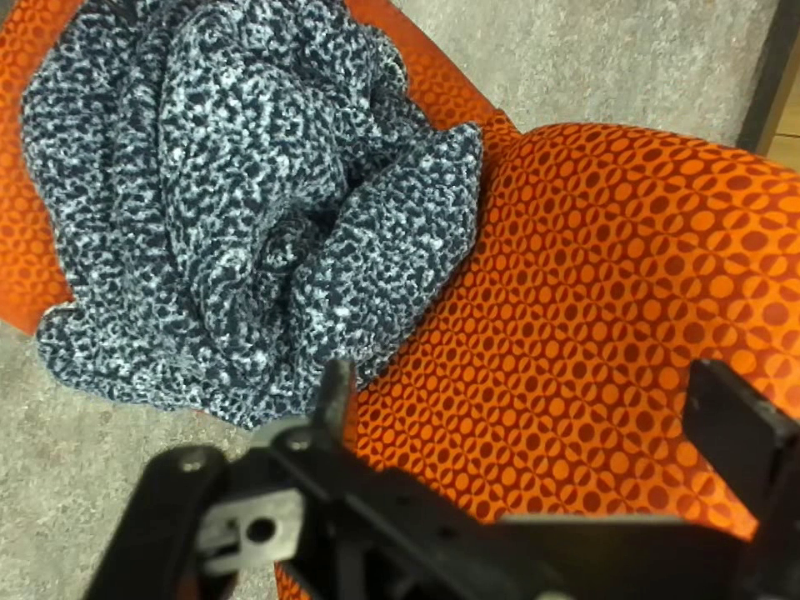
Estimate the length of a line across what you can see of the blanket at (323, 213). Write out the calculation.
Actual span ≈ 35.4 cm
Opposite edges: (48, 213), (476, 213)
Span in pixels = 476 − 48 = 428 px
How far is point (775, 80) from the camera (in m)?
1.306
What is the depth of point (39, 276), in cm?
62.6
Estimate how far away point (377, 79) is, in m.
0.598
